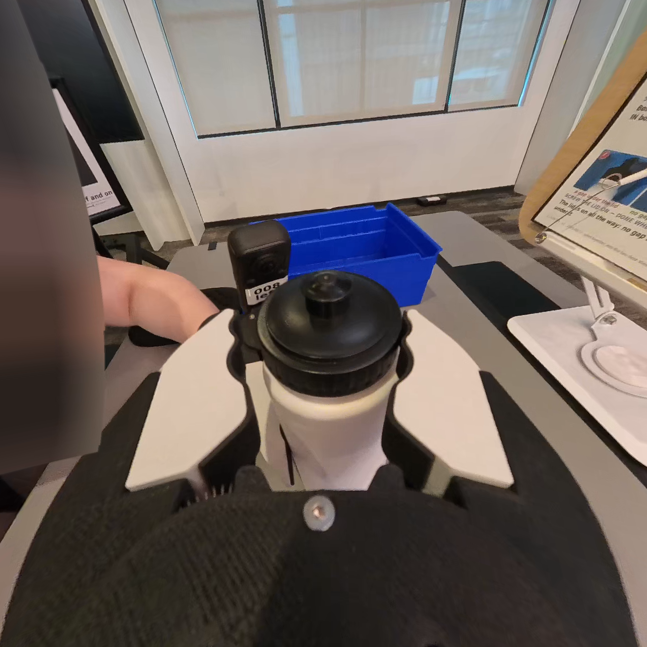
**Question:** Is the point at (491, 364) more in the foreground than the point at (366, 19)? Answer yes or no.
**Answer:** yes

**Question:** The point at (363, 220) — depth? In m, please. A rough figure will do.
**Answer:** 0.54

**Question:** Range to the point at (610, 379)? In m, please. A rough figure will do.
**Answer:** 0.31

